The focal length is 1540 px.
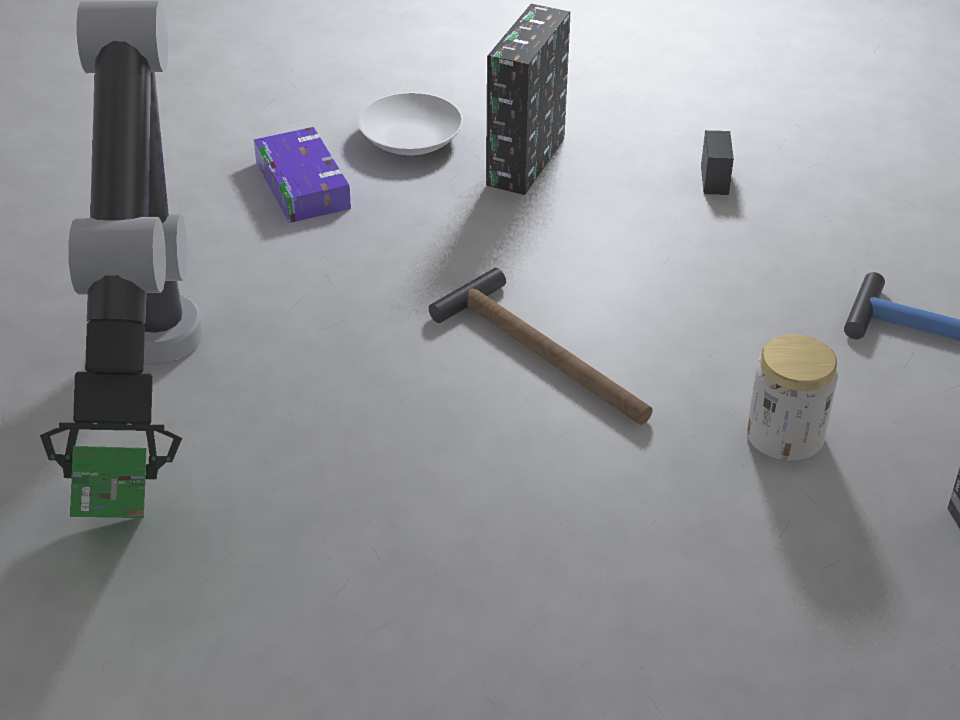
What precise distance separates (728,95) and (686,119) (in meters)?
0.099

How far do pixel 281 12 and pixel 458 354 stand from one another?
35.85 inches

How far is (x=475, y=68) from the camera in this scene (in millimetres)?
2403

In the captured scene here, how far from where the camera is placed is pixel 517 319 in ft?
6.232

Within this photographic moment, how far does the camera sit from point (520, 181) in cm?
213.2

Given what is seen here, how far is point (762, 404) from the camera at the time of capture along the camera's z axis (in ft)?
5.628

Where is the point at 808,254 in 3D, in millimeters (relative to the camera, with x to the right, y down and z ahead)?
(436, -140, 2045)

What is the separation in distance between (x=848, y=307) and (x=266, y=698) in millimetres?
910

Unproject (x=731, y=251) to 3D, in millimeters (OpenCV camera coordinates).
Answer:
(335, -144, 2049)

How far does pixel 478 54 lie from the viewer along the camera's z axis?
7.992ft

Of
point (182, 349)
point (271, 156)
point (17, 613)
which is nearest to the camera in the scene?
point (17, 613)

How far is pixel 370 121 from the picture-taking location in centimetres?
224.9

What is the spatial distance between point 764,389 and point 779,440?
0.067 m

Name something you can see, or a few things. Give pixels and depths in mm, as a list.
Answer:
- bowl [410,122]: 2277 mm
- hammer [536,341]: 1872 mm

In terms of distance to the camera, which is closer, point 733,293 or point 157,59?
point 157,59

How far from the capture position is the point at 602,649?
5.076 ft

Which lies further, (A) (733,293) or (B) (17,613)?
(A) (733,293)

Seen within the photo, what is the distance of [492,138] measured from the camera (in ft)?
6.907
